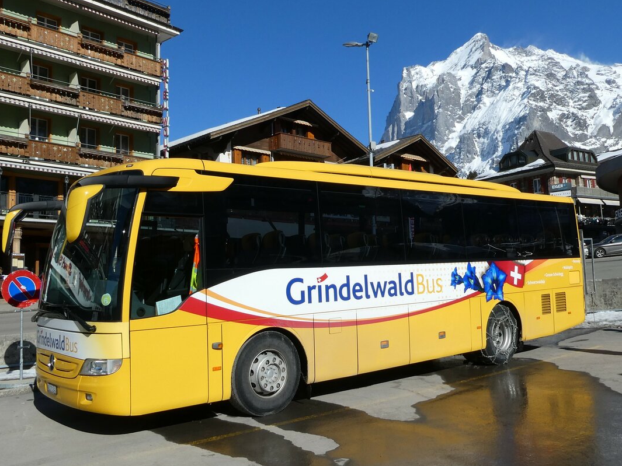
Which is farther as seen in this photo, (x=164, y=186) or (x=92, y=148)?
(x=92, y=148)

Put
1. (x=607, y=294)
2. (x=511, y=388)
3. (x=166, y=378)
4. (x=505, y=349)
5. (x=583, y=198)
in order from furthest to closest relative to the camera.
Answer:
(x=583, y=198) > (x=607, y=294) > (x=505, y=349) > (x=511, y=388) > (x=166, y=378)

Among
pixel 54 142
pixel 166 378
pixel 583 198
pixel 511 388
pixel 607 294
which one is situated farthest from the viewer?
pixel 583 198

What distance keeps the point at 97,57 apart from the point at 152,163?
30328 millimetres

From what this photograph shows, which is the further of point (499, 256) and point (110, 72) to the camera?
point (110, 72)

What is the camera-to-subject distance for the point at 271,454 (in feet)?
18.4

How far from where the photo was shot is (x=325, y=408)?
748 centimetres

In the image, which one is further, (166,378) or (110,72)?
(110,72)

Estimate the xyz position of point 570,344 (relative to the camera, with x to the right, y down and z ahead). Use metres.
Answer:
(5.33, 2.31, 12.27)

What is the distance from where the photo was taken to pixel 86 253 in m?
6.35

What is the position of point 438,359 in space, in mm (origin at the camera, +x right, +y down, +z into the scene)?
(2436, 2416, 11329)

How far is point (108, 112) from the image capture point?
33.9m

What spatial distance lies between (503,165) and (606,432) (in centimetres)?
7841

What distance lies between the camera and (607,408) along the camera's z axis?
6.97 m

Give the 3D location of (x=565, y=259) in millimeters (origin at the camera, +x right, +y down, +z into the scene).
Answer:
(5104, 541, 12013)

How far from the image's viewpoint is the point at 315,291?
7.76 metres

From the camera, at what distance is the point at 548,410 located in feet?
23.0

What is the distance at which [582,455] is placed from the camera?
5363 mm

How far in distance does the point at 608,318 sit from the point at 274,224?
12.4 metres

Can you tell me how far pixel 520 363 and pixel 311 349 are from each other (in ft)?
15.4

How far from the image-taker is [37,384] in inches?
276

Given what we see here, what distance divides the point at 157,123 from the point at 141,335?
3225 cm

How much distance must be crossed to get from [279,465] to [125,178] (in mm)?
3257
